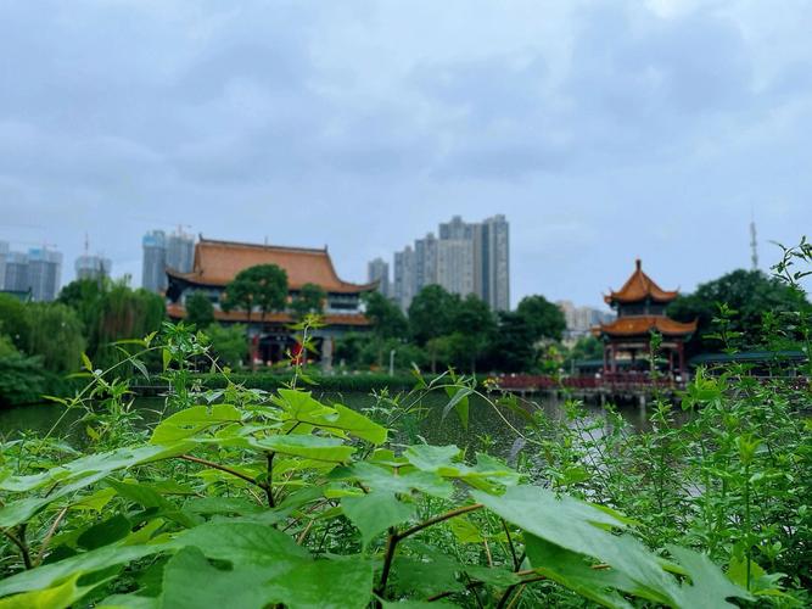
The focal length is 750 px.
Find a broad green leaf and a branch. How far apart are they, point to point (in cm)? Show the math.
Broad green leaf: at (583, 535), depth ≈ 54.0 cm
Branch: at (413, 531), depth ≈ 54.3 cm
Difference across the image ≈ 12.3 cm
Depth difference = 54.3 − 54.0 = 0.3 cm
Straight-line distance = √(difference across the image² + depth difference²) = √(12.3² + 0.3²) = 12.3 cm
